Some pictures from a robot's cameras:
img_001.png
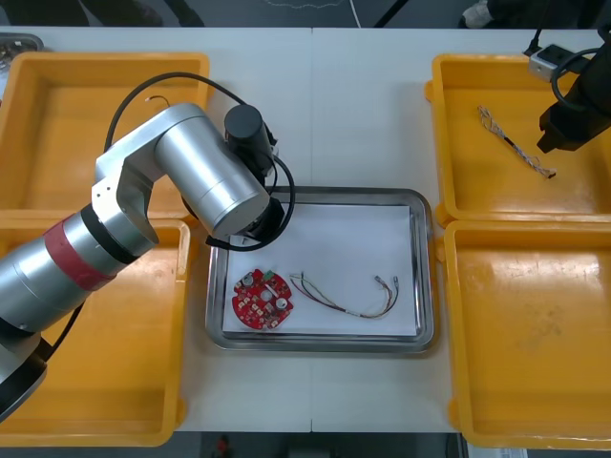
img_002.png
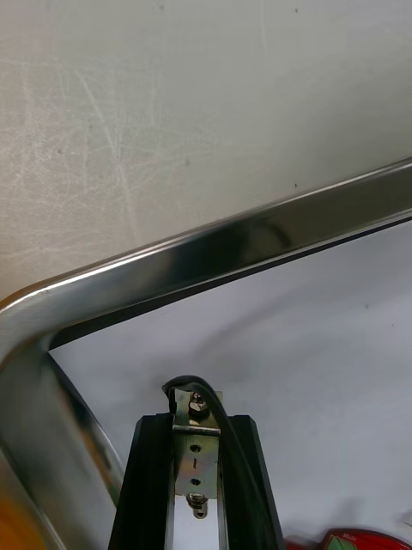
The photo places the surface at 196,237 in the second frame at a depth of 7.8 cm.
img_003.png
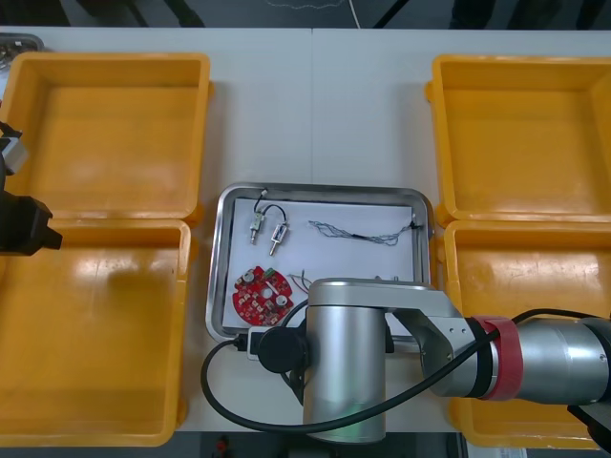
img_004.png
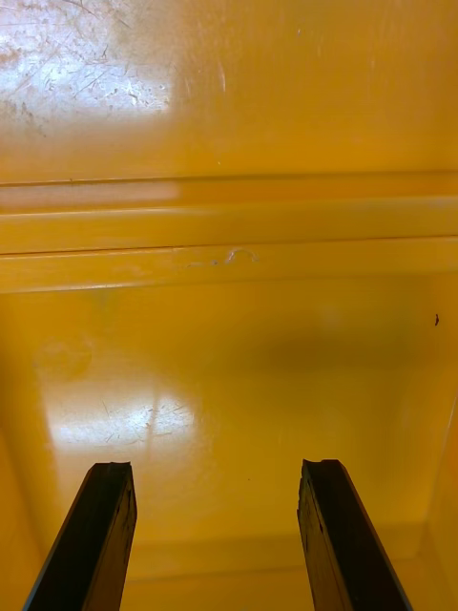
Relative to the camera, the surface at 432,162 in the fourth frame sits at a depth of 19.5 cm.
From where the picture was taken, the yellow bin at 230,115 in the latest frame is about 18.3 cm away.
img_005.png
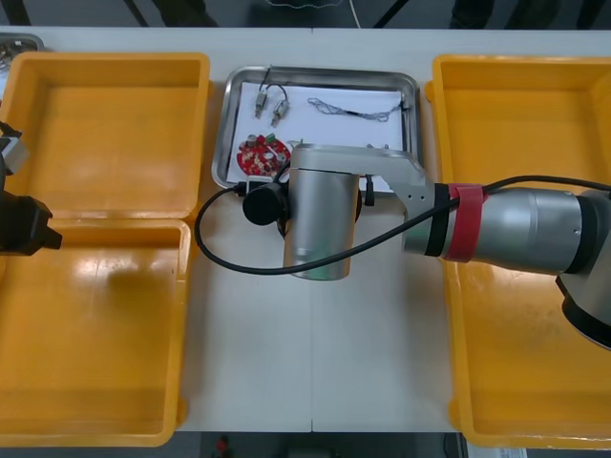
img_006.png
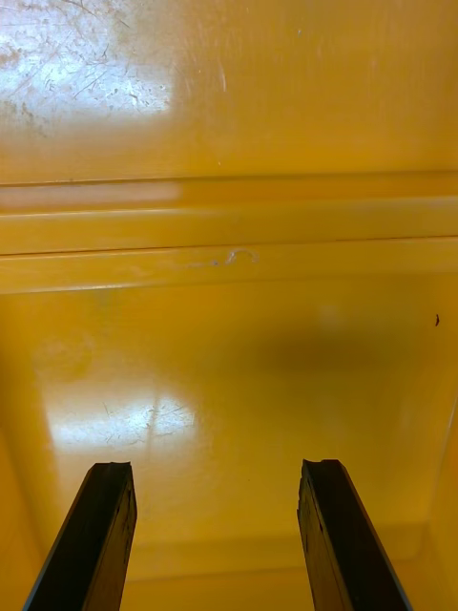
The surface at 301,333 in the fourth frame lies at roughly 22.7 cm from the camera.
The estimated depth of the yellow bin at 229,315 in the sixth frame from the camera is 22.0 cm.
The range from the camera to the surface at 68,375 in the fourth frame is 23.0 cm.
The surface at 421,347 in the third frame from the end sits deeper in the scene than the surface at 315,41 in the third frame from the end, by 6.2 cm.
